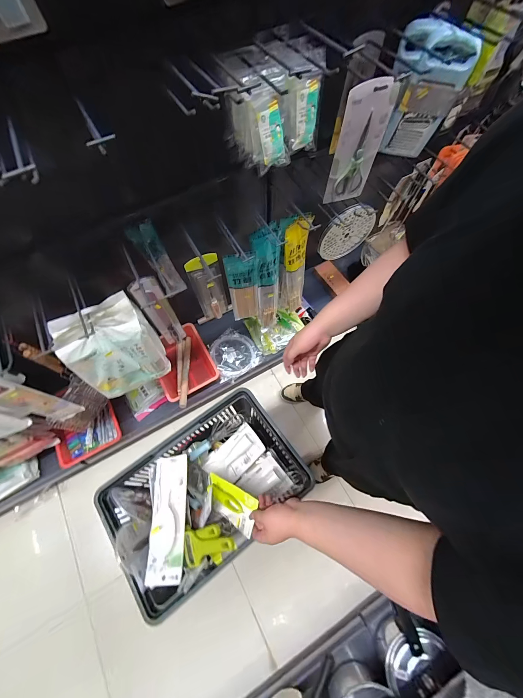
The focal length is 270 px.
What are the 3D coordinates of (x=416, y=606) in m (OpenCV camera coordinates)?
(0.190, 0.316, 0.331)

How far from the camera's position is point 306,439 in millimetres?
1427

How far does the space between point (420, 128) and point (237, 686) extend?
221.9 centimetres

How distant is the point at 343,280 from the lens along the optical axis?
4.986 feet

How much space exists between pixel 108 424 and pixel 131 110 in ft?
3.916

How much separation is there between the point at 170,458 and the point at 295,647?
1.168 metres

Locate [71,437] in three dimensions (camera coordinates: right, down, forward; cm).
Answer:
(-83.3, 38.6, 118.3)

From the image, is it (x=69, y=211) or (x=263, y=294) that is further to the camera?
(x=263, y=294)

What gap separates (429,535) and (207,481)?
0.506 metres

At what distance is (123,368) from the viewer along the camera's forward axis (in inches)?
33.36

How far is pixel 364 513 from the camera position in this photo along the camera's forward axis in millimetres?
443

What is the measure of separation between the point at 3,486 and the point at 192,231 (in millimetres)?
1348

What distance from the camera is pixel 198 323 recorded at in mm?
1484

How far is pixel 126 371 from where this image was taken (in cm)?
86.0

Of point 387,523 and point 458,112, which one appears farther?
point 458,112

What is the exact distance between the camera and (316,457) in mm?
1401

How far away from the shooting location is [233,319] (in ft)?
4.962

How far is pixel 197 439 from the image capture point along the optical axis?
79.5 cm

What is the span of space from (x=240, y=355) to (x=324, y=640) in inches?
48.28

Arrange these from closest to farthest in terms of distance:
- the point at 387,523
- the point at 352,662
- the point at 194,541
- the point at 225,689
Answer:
the point at 387,523, the point at 194,541, the point at 352,662, the point at 225,689

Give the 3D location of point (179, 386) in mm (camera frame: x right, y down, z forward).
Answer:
(-379, 176, 1254)

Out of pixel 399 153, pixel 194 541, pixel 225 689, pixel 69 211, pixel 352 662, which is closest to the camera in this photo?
pixel 194 541

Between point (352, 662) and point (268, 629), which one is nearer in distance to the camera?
point (352, 662)
